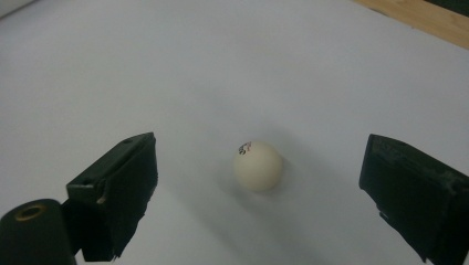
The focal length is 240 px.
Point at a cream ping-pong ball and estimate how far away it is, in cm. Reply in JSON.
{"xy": [258, 158], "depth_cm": 17.9}
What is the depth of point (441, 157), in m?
0.220
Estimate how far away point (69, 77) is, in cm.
26.7
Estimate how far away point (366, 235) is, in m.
0.190
